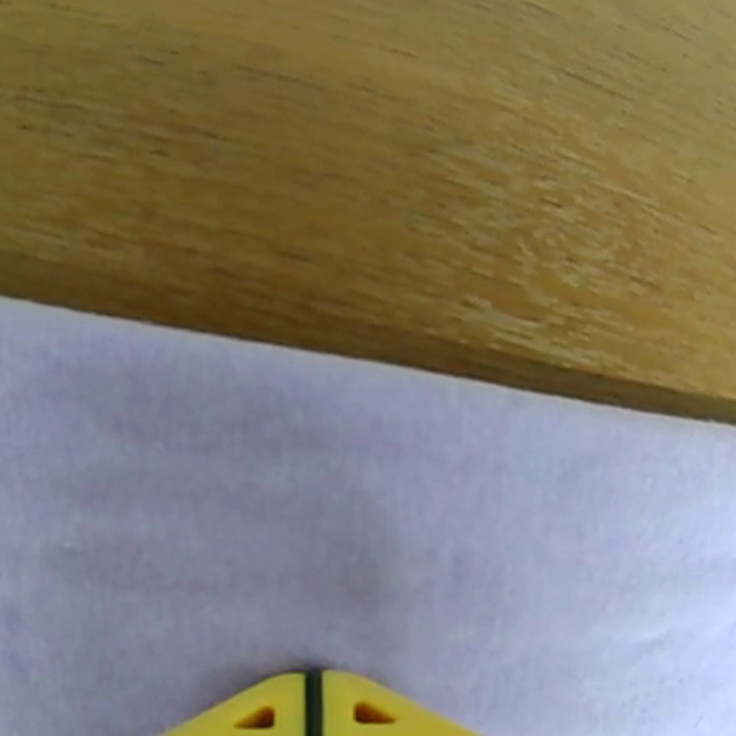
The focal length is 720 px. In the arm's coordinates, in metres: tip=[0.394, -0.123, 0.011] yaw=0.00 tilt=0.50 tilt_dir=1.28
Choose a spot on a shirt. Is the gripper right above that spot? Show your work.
Shirt: pixel (271, 535)
Going straight down, the gripper lands at: (345, 689)
Error right in the picture: about -0.010 m
Error up in the picture: about 0.023 m
Picture right, in the arm's axes = (cos(yaw), sin(yaw)) = (cos(0.00), sin(0.00)) = (1.000, 0.000)
Picture up, in the arm's axes = (-sin(yaw), cos(yaw)) = (0.000, 1.000)
Move = error right * picture right + error up * picture up = -0.010 * (1.000, 0.000) + 0.023 * (0.000, 1.000) = (-0.010, 0.023) m
New position = tip + move = (0.394, -0.123) + (-0.010, 0.023) = (0.384, -0.100) m
Distance to move = sqrt((-0.010)^2 + 0.023^2) = 0.025 m
Lined up (within 0.02 m)? 0.025 >= 0.02, so no
